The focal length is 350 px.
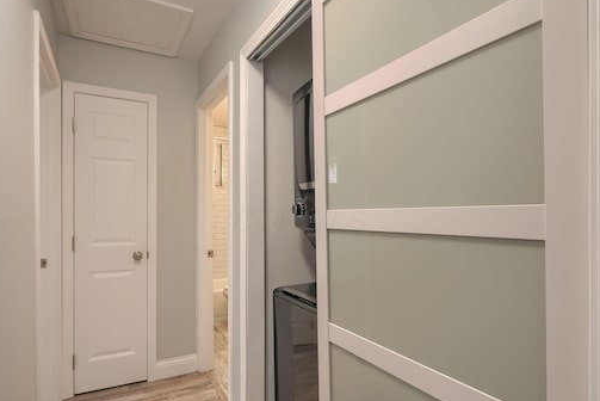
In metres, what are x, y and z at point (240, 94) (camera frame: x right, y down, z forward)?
(-0.33, -0.58, 1.97)

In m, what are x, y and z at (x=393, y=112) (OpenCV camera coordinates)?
(0.26, -0.24, 1.00)

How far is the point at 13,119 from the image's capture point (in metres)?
1.27

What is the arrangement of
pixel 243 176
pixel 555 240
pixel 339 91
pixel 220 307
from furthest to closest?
1. pixel 220 307
2. pixel 243 176
3. pixel 339 91
4. pixel 555 240

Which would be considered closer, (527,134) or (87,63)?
(527,134)

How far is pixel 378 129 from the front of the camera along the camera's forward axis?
1047 mm

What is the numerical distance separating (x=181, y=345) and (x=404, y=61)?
265 centimetres

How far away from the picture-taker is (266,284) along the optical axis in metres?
1.94

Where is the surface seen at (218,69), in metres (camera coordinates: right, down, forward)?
(-0.56, -0.88, 2.42)

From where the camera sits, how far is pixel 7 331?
3.70 feet

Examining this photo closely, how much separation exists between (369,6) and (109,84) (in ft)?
7.25

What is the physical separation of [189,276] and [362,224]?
6.86ft

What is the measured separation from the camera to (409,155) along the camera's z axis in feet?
3.08

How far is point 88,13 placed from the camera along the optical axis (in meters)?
2.20

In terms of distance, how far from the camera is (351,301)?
114cm

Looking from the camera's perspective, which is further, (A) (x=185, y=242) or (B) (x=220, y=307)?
(B) (x=220, y=307)

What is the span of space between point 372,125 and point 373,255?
0.39 metres

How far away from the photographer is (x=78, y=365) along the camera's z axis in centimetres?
237

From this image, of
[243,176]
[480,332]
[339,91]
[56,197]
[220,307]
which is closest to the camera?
[480,332]

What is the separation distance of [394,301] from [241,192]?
3.84 ft

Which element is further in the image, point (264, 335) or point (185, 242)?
point (185, 242)

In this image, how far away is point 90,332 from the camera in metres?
2.42

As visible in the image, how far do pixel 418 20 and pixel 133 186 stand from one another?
7.63 ft
